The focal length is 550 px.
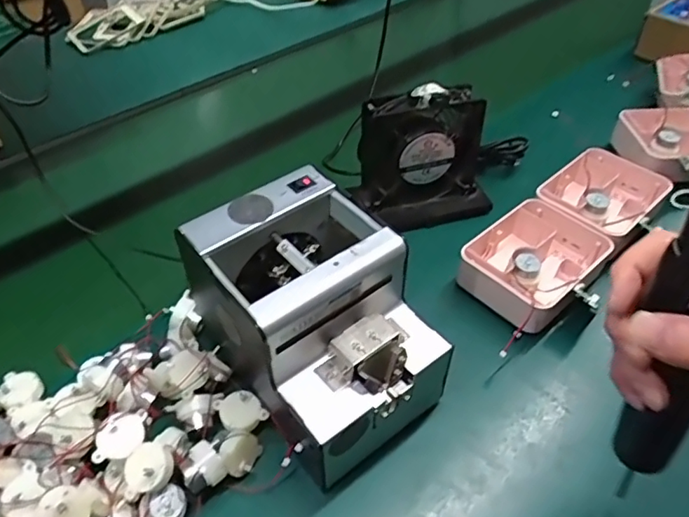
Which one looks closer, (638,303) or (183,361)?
(638,303)

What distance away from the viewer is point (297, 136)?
1153 mm

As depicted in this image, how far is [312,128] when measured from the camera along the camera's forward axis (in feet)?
3.693

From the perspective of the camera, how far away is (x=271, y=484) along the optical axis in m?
0.416

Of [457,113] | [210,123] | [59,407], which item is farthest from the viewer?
[210,123]

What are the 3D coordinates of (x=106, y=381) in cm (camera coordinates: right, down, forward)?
(-18.7, 9.7, 42.7)

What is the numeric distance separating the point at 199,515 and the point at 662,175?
56.2 centimetres

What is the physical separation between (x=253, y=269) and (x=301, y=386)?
0.361 feet

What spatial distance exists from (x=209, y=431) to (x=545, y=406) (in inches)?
10.89

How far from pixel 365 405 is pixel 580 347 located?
0.748 ft

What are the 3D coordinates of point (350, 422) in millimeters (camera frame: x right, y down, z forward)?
(4, 111, 373)

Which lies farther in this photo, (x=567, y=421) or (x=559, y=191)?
(x=559, y=191)

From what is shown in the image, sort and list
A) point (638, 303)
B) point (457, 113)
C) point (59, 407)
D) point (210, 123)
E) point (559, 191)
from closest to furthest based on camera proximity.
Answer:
1. point (638, 303)
2. point (59, 407)
3. point (457, 113)
4. point (559, 191)
5. point (210, 123)

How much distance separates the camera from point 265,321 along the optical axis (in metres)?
0.349

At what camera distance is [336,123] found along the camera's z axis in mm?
1097

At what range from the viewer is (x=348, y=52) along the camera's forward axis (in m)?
1.241

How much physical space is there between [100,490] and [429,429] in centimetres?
25.2

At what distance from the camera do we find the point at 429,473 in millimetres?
426

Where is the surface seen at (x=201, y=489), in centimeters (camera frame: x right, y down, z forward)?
(-10.4, 16.8, 39.9)

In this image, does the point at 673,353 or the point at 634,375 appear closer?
the point at 673,353

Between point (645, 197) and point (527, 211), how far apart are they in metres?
0.150

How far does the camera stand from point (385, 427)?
40.5 centimetres

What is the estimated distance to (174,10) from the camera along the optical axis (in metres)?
1.081
